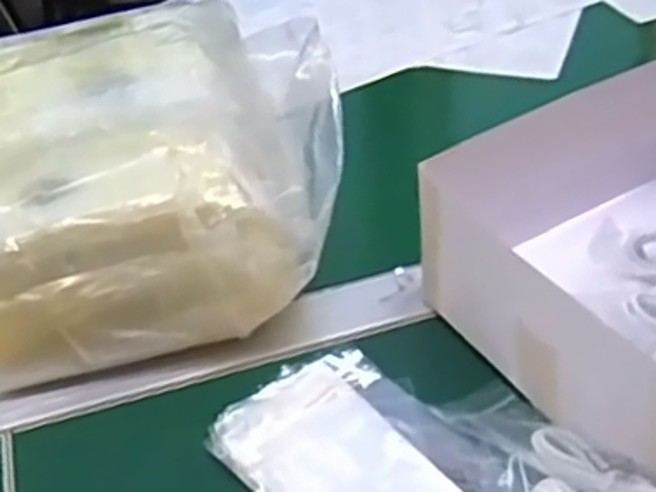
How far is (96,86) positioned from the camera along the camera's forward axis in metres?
0.553

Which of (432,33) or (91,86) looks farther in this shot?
(432,33)

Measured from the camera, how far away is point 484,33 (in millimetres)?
805

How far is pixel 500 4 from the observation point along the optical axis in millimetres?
839

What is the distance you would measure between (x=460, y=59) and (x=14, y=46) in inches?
13.64

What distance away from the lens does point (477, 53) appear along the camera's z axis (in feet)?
2.564

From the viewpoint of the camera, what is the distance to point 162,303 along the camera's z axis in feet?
1.670

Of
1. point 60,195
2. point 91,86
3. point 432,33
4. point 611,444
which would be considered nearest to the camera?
point 611,444

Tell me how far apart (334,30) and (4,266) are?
439mm

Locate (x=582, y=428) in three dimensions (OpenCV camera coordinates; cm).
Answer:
(12.0, 8.7, 45.8)

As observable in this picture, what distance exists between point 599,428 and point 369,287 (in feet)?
0.584

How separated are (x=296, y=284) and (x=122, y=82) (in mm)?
154

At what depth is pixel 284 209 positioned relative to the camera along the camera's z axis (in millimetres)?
504

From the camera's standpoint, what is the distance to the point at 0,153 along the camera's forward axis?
51.5 centimetres

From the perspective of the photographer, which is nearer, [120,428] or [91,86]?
[120,428]

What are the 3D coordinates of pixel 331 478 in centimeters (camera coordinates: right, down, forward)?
(0.2, 11.1, 45.7)

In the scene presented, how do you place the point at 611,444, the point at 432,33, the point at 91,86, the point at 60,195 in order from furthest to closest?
the point at 432,33, the point at 91,86, the point at 60,195, the point at 611,444

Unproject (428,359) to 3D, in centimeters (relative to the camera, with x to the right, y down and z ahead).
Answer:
(5.5, 6.2, 52.9)

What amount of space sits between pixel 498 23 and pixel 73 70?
391 millimetres

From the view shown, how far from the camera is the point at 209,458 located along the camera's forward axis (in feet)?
1.574

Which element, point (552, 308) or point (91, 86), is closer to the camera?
point (552, 308)

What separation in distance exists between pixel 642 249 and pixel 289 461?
0.245m

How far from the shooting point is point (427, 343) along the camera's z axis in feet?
1.760
